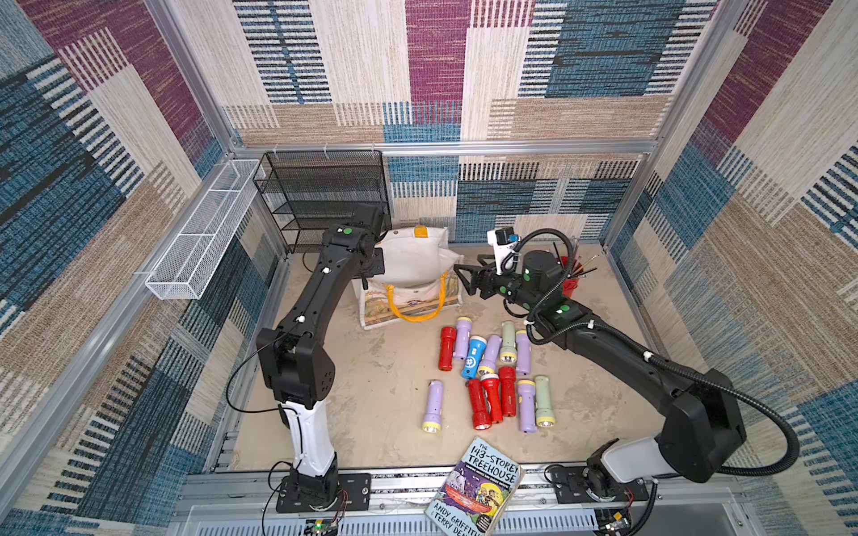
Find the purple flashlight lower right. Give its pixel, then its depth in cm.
(527, 393), 85.8 cm
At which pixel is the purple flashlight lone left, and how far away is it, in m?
(435, 385), 0.871 m
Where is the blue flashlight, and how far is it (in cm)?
(476, 352), 93.2 cm
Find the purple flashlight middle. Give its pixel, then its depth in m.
(487, 365), 0.907 m
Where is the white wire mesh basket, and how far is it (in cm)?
(225, 202), 87.0 cm
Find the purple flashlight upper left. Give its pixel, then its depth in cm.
(463, 324), 98.8 cm
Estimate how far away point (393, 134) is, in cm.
94.2
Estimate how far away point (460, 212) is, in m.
1.177
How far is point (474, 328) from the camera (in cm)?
101.4
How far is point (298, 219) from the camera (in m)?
1.145
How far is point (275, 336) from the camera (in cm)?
49.7
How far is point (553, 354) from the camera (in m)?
0.963
